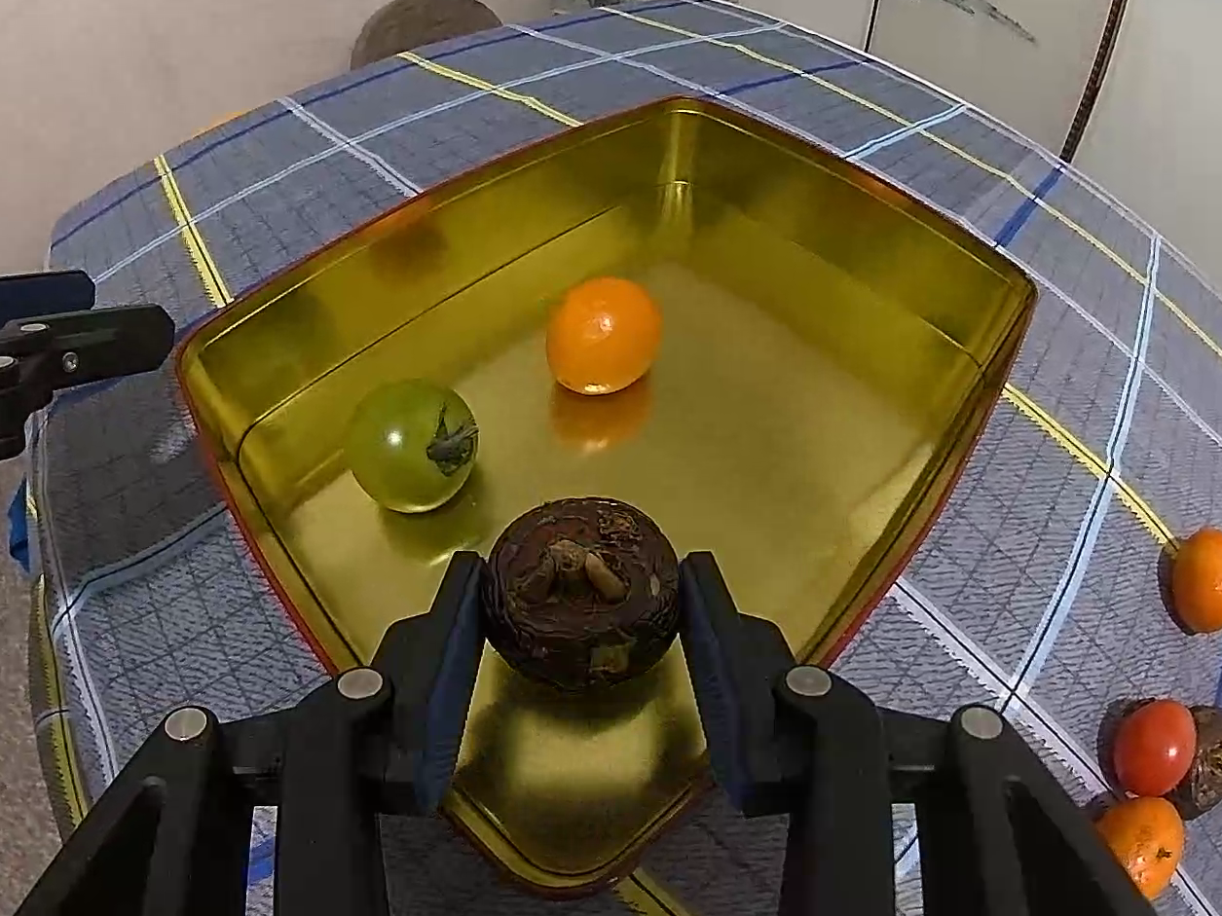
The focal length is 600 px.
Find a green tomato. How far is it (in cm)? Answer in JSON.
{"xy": [410, 444], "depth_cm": 14.6}
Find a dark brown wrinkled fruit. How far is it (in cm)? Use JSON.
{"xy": [580, 590], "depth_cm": 10.3}
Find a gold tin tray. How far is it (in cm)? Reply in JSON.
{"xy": [925, 221], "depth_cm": 18.8}
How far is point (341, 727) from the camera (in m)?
0.066
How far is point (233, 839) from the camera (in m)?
0.053
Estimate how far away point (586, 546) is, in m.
0.107
